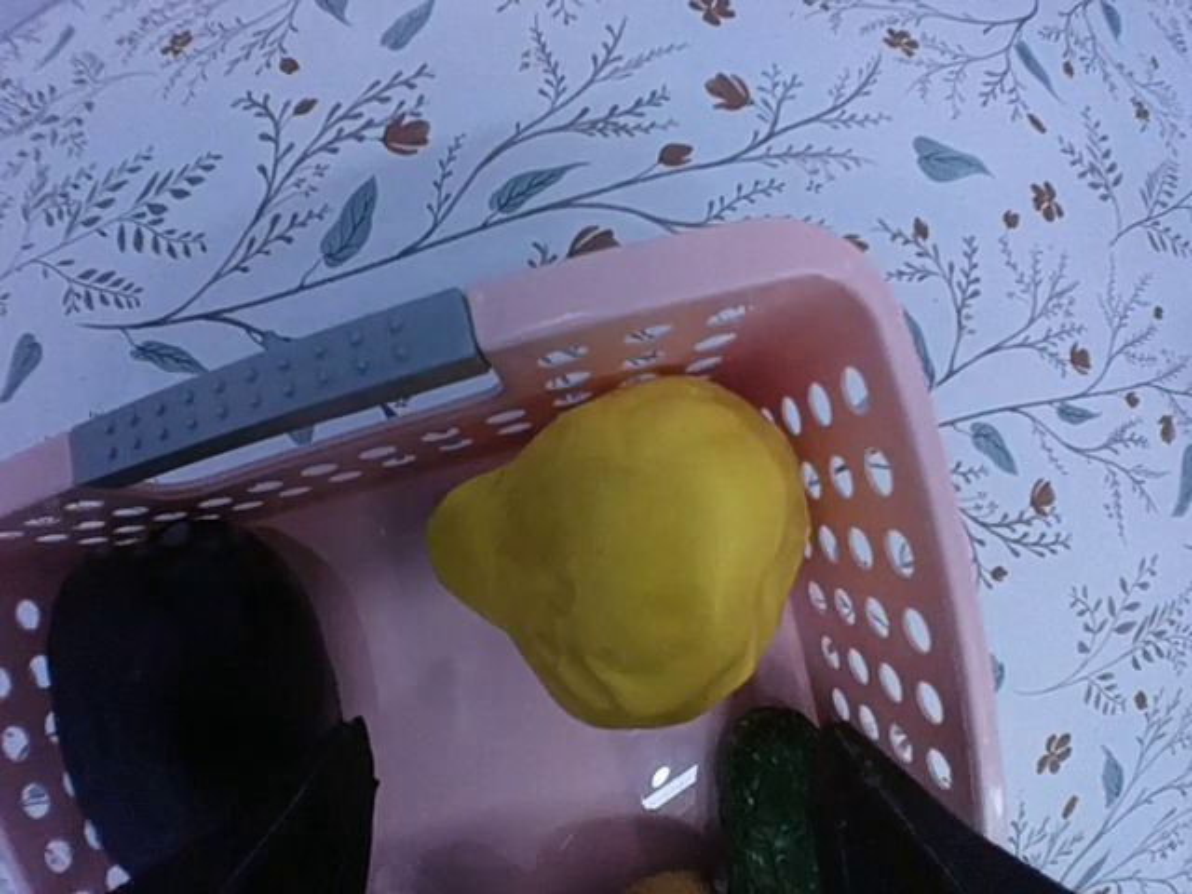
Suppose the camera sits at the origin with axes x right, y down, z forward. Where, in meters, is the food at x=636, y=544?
0.007, 0.017, 0.102
